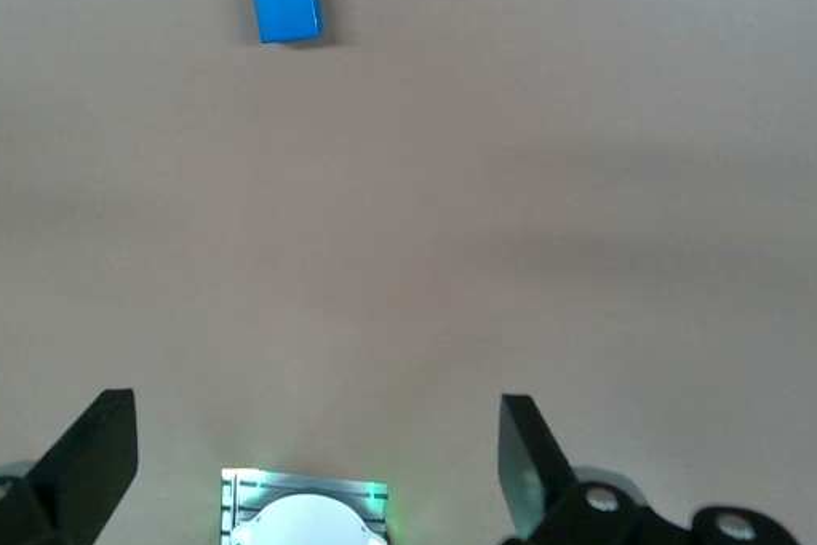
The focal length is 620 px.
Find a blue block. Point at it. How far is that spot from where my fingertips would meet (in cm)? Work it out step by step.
Where the fingertips would meet: at (324, 408), depth ≈ 16.4 cm
Blue block: at (288, 11), depth ≈ 51.7 cm
Forward = object depth - fingertip depth = 51.7 - 16.4 = 35.3 cm
Right of the fingertips ≈ -5.3 cm
Down from the fingertips ≈ -20.3 cm
Total distance = √(forward² + right² + down²) = √(35.3² + (-5.3)² + (-20.3)²) = 41.1 cm
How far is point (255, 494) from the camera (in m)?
0.735
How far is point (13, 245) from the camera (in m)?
0.641
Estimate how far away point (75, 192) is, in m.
0.622
